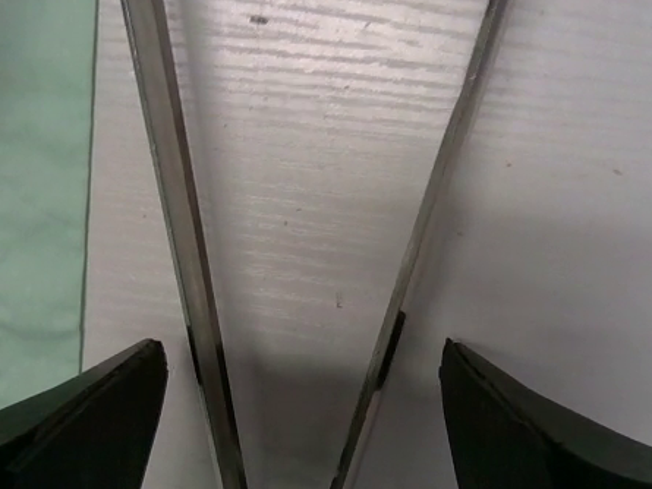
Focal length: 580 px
### What depth does the camera see the spot at pixel (643, 343) at in meters? Digits only.
0.146

### depth of the spot at pixel (623, 280)
Measure in meters. Digits only.
0.144

### Need depth of the spot at pixel (211, 177) from the camera. Measure in meters. Digits only.
0.153

### What's the distance between the spot at pixel (242, 44) and the spot at pixel (248, 183) in meters? Digits only.
0.034

### Work out how far the spot at pixel (242, 44) is from the camera's viewpoint. Measure in meters. Digits only.
0.147

### how far away is the spot at pixel (305, 311) from the camera in this shot
Measure in meters. Digits only.
0.156

